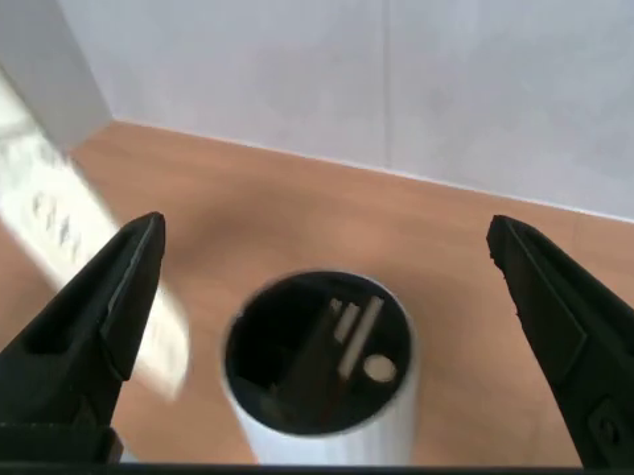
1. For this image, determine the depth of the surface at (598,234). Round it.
56 cm
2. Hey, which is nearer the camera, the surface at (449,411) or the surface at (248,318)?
The surface at (248,318)
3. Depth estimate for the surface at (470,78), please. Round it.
54 cm
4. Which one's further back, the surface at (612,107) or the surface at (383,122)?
The surface at (383,122)
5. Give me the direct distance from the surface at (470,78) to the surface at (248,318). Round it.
42 cm
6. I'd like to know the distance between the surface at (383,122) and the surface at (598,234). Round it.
32 cm
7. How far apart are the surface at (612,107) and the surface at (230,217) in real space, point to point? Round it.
54 cm
